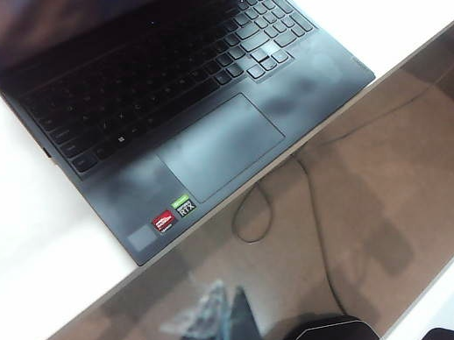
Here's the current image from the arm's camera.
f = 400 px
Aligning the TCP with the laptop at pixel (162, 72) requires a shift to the left.
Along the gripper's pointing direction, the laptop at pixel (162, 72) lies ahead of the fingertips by 0.36 meters.
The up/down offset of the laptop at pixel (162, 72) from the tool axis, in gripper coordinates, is 0.07 meters down.
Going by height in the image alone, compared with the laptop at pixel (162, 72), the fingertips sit lower.
